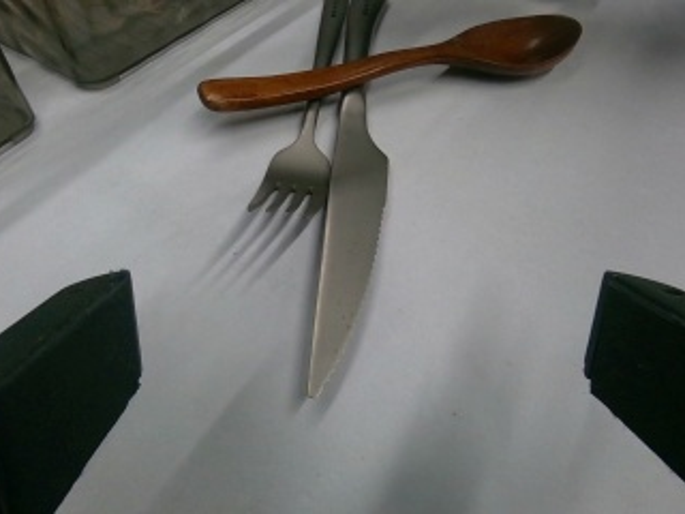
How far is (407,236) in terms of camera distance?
16.1cm

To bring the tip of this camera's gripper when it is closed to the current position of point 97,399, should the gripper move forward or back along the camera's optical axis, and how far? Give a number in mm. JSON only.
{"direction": "back", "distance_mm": 43}

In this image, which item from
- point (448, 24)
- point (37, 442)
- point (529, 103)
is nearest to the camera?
point (37, 442)

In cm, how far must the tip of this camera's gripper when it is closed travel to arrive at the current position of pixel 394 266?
4.2

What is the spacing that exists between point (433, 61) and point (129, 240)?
0.15 meters

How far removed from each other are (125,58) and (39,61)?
3.9 centimetres

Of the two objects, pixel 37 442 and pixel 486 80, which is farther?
pixel 486 80

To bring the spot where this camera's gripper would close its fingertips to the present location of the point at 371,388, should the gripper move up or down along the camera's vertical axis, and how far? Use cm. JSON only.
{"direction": "down", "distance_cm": 2.9}

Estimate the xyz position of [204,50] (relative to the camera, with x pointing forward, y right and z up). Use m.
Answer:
(0.215, -0.065, 0.097)

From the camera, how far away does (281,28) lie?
0.23 meters

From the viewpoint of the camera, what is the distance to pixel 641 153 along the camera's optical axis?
20.1cm

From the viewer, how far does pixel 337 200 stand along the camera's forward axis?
161mm

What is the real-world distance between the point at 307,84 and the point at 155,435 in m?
0.14

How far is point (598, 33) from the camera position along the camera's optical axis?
25.8 cm

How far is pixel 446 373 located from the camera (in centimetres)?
13.4

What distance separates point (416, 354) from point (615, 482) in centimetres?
5.9

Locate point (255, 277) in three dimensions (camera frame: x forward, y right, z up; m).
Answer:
(0.146, -0.027, -0.006)

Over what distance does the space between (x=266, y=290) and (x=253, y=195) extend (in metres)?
0.04

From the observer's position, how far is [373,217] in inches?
6.22

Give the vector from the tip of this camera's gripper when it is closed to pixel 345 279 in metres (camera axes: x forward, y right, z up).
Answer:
(0.027, -0.003, 0.001)

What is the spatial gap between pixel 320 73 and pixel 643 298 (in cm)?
15.0

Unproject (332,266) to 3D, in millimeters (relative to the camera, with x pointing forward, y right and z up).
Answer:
(144, -3, -3)

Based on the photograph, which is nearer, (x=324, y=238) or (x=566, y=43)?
(x=324, y=238)

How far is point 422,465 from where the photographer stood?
0.12 meters

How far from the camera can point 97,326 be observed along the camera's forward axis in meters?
0.07

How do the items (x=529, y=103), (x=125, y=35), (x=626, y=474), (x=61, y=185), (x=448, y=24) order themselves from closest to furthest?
(x=626, y=474) → (x=61, y=185) → (x=125, y=35) → (x=529, y=103) → (x=448, y=24)
